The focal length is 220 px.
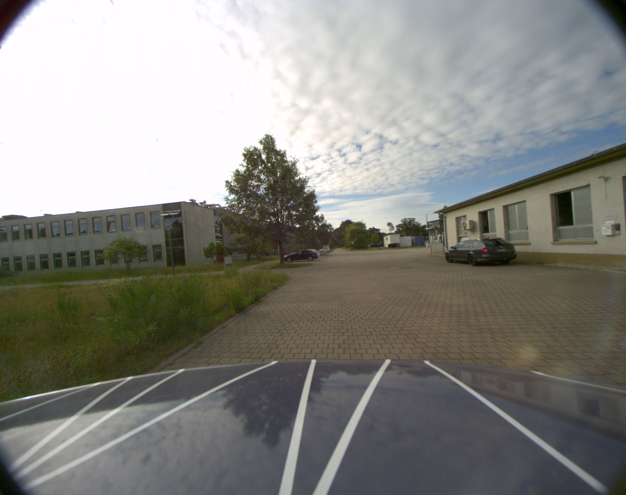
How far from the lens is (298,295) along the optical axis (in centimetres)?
784

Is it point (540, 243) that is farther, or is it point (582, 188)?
point (540, 243)

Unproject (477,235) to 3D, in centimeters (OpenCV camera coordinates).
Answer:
(1171, -107, 1576)

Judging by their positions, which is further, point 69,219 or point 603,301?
point 69,219

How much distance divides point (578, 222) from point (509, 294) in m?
6.89

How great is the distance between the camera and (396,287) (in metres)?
8.16

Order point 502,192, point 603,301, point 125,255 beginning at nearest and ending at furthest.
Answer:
1. point 603,301
2. point 502,192
3. point 125,255

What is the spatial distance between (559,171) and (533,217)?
276 cm

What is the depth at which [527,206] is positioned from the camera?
11424 millimetres

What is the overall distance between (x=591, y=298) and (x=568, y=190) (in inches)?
274

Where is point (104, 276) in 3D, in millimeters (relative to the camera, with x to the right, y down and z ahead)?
(-20596, 2597, 21575)

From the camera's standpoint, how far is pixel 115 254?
21462mm

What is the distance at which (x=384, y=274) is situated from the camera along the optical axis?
1246 cm

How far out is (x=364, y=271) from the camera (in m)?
14.8

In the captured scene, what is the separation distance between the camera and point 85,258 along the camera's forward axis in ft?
89.6

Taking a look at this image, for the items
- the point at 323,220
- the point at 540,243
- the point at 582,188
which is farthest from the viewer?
the point at 323,220

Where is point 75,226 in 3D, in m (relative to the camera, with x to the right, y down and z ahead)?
(-29.41, -2.85, 27.09)

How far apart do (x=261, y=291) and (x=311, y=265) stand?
1241 cm

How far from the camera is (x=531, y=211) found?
37.0 ft

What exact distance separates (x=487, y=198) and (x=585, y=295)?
10.5 meters

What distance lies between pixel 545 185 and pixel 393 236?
162 ft

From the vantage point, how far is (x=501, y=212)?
13.3 metres

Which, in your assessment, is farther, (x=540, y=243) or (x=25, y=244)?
(x=25, y=244)
